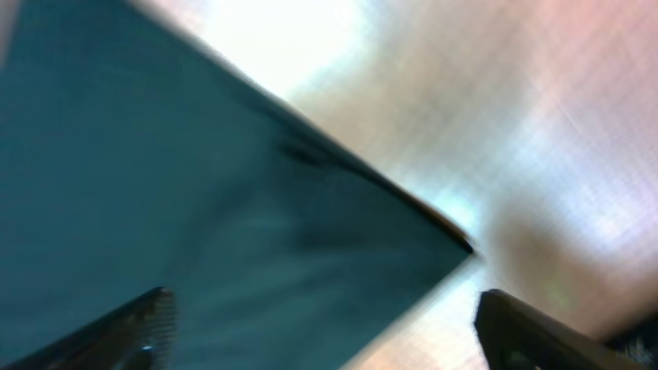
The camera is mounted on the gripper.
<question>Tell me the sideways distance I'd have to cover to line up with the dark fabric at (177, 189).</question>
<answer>Left by 0.09 m</answer>
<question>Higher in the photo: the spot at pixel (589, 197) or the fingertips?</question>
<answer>The spot at pixel (589, 197)</answer>
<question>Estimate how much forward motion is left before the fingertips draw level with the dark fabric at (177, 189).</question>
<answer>0.11 m</answer>
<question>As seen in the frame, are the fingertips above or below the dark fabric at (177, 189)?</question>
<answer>Below</answer>
